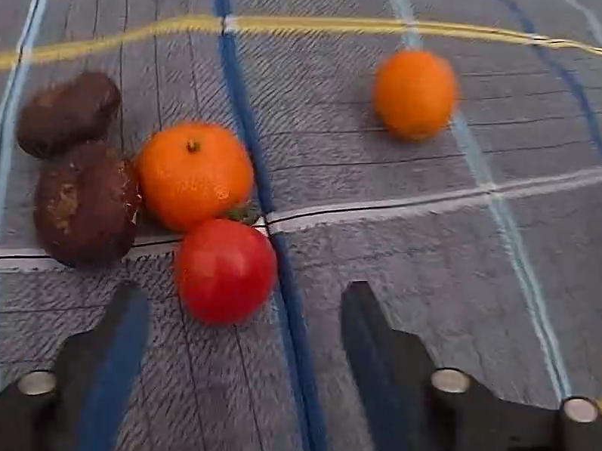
the round red tomato @ (222, 261) measured width = 29 mm.
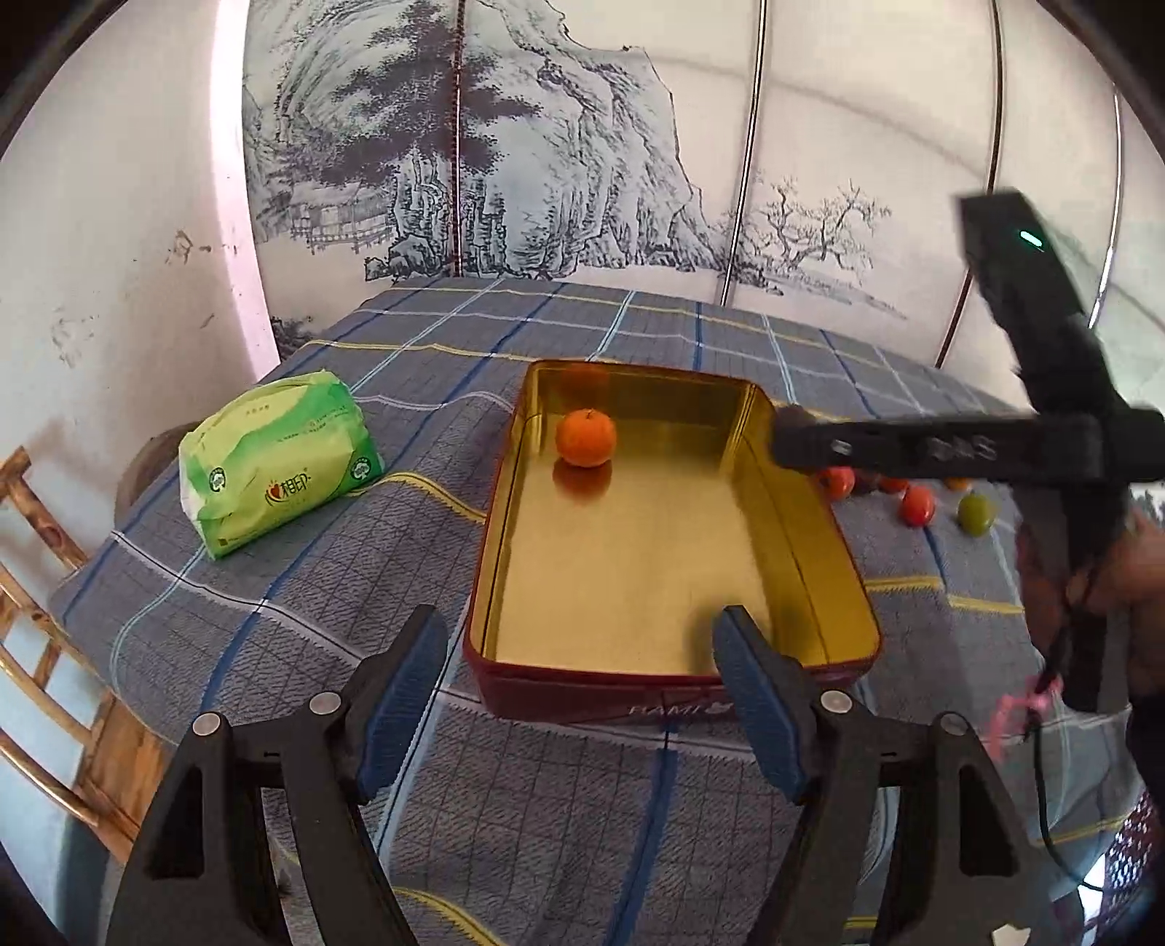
the orange @ (584, 438) measured width = 38 mm.
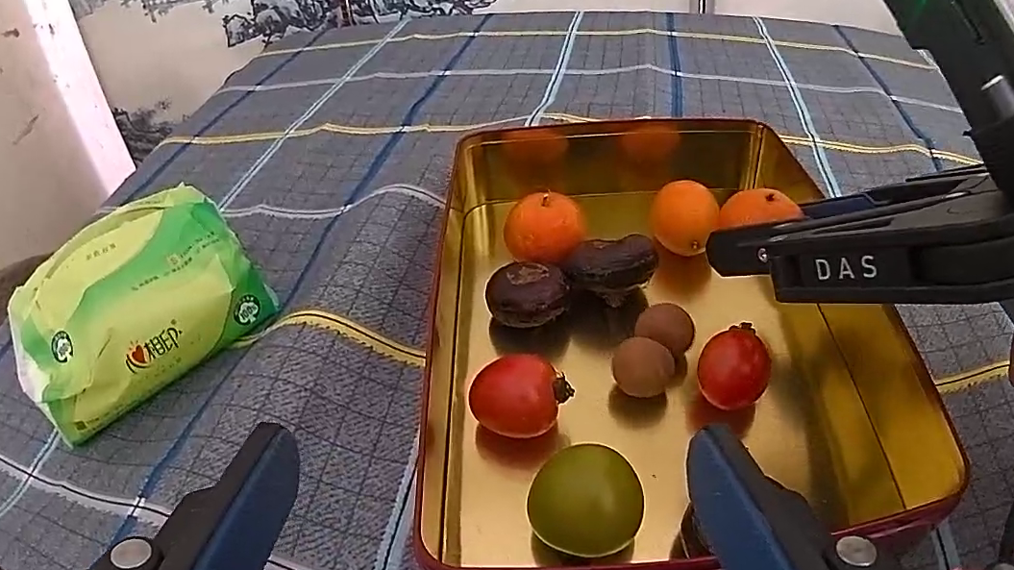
the dark brown wrinkled round fruit @ (643, 367) measured width = 25 mm.
